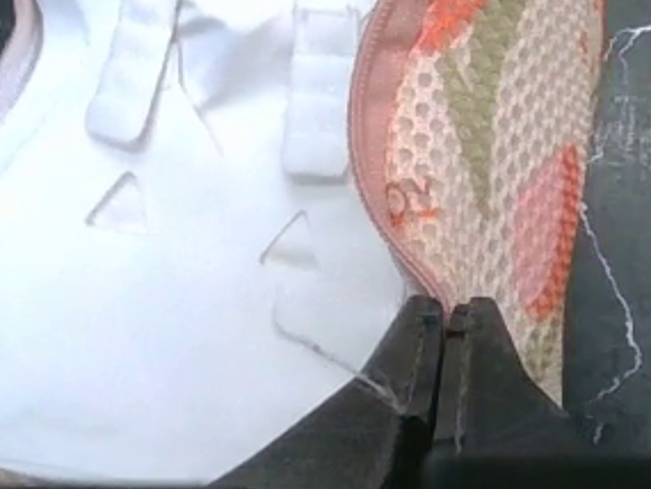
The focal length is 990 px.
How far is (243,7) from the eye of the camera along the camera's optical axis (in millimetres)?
282

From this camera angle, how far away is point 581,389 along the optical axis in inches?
11.95

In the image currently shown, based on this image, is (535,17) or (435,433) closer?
(435,433)

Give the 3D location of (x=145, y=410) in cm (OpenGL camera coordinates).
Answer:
(-4.8, -4.6, -28.9)

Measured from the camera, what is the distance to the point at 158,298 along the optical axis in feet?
0.955

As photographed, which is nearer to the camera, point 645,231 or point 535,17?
point 535,17

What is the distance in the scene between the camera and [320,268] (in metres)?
0.288

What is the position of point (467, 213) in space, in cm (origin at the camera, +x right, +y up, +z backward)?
(2.1, 0.5, -14.6)

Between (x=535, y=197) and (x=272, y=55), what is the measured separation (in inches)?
5.77

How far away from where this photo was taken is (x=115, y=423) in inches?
11.43

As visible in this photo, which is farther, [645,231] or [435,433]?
[645,231]

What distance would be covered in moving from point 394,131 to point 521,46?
0.025 metres

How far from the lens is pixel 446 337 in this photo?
125 millimetres

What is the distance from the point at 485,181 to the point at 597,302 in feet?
0.562

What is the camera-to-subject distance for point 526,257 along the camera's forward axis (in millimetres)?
150

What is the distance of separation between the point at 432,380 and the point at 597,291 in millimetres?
210

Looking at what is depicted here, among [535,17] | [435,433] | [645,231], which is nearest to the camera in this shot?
[435,433]

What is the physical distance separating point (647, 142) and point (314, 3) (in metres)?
0.113

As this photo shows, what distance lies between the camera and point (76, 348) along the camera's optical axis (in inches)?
11.53

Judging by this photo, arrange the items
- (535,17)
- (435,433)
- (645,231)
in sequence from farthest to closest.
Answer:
(645,231) > (535,17) > (435,433)

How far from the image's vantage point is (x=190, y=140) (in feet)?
0.953

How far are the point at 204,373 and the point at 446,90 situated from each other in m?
0.164

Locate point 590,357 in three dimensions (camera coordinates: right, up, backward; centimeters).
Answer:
(8.3, -3.6, -30.3)
